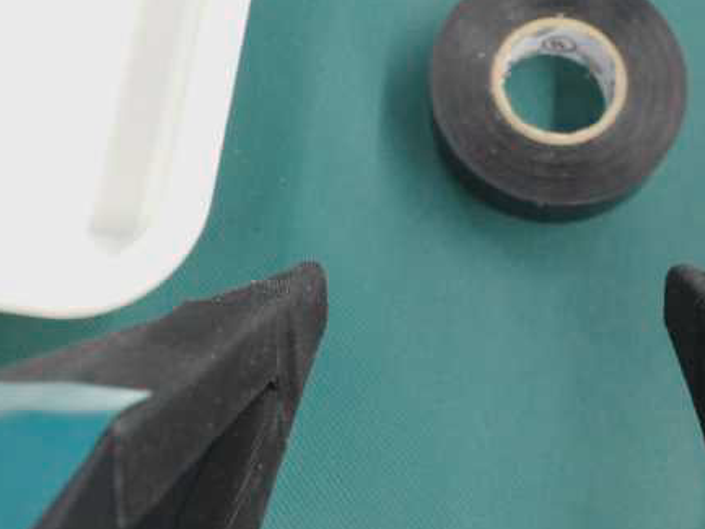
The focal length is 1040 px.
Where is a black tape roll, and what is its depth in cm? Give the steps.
Position in the image: (567, 10)
Edges: (432, 91), (684, 91)
Apparent span = 684 - 432 = 252 px
Real span: about 6.8 cm
Depth = focal length * real span / apparent span = 1040 * 6.8 / 252 = 28.1 cm
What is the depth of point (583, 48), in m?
0.290
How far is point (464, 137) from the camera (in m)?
0.274
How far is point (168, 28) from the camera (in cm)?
29.4
